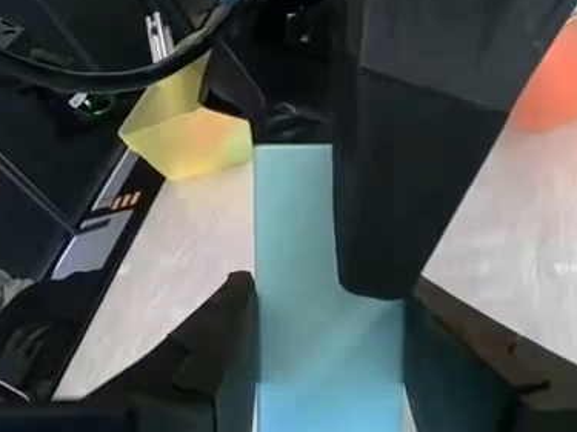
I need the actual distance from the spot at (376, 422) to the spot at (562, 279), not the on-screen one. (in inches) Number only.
6.9
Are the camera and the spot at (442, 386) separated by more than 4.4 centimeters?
Yes.
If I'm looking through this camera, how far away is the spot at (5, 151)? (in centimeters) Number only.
181.9
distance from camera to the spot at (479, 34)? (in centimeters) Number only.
6.8
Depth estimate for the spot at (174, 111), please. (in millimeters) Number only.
511
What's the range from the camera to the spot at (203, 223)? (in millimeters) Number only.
415
